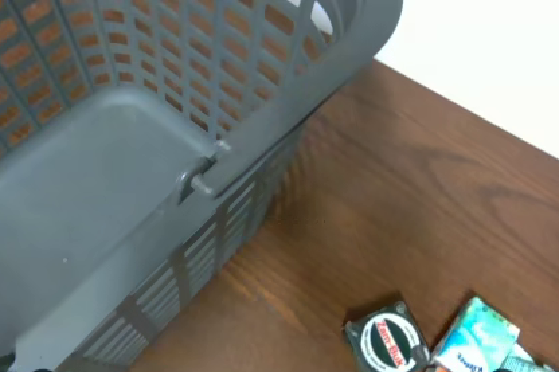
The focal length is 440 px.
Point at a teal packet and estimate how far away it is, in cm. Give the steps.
Location: (477, 343)
Edge pixels: (452, 327), (503, 360)
Apparent size = sqrt((503 - 452)^2 + (360 - 327)^2) = 61 px
True size: about 5.3 cm
Depth = focal length * true size / apparent size = 440 * 5.3 / 61 = 38.2 cm
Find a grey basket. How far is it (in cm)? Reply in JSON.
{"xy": [120, 108], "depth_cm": 46.7}
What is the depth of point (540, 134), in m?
0.514
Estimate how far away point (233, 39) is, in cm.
34.2
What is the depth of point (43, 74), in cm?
39.7
